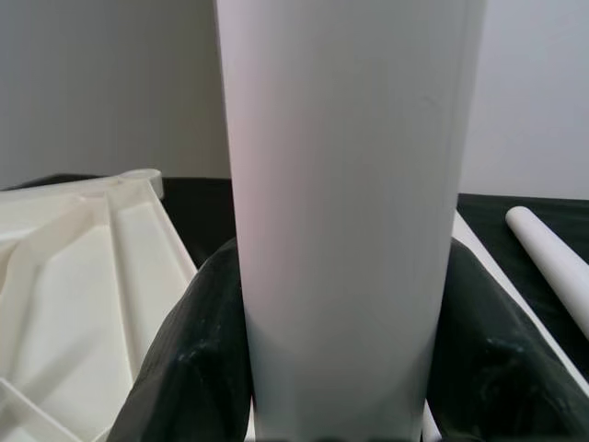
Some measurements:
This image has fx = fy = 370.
camera range to the surface at (x=538, y=252)	28.0 cm
line length the surface at (x=364, y=373) to the surface at (x=298, y=367)	1.1 cm
the surface at (x=364, y=373) camera range	6.0 cm
camera range to the surface at (x=248, y=366)	6.7 cm
the surface at (x=473, y=286) depth estimate	6.3 cm
depth at the surface at (x=447, y=250)	6.1 cm
the surface at (x=307, y=410) depth from viewpoint	6.5 cm
d(the surface at (x=248, y=366), the surface at (x=447, y=250))	4.0 cm
